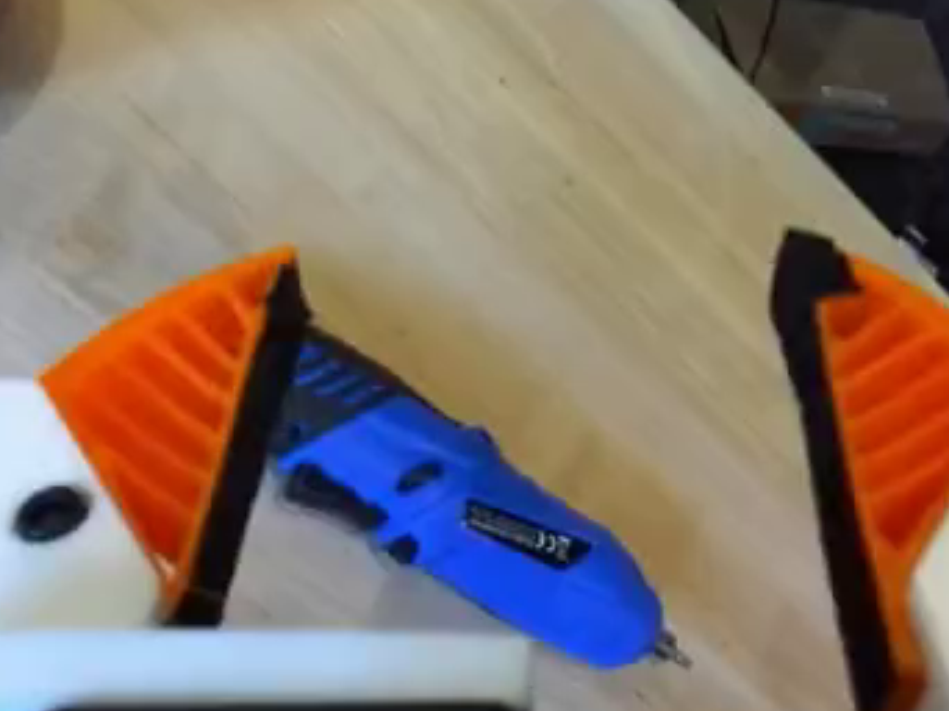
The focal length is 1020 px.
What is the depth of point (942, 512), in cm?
11.6
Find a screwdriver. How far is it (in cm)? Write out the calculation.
Position in the image: (392, 467)
Edges: (447, 581), (517, 471)
Span in pixels = √((517 - 447)² + (581 - 471)²) = 130 px
Physical span ≈ 4.4 cm
Depth = focal length × physical span / span in pixels = 1020 × 4.4 / 130 = 34.5 cm
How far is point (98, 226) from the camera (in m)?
0.346
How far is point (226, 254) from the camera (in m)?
0.367
